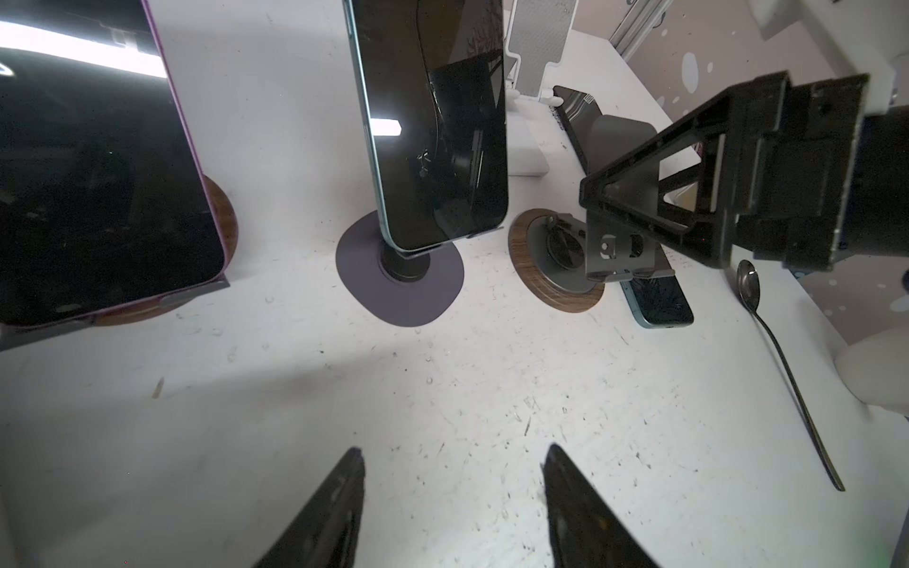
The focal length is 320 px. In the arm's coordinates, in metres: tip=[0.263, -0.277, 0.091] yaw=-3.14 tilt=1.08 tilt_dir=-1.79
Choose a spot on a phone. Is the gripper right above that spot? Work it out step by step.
Phone: pixel (659, 305)
Going straight down, the gripper lands at: (390, 472)
Gap right in the image ~ 0.230 m
Gap up in the image ~ 0.126 m
Image right, in the arm's axes = (cos(yaw), sin(yaw)) = (cos(-3.14), sin(-3.14)) = (-1.000, -0.002)
Image up, in the arm's axes = (-sin(yaw), cos(yaw)) = (0.002, -1.000)
Move = gap right * image right + gap up * image up = 0.230 * (-1.000, -0.002) + 0.126 * (0.002, -1.000) = (-0.230, -0.126) m
New position = tip + move = (0.263, -0.277) + (-0.230, -0.126) = (0.033, -0.403) m
Length of the move = sqrt((-0.230)**2 + (-0.126)**2) = 0.262 m
Lined up (within 0.02 m)? 0.262 >= 0.02, so no
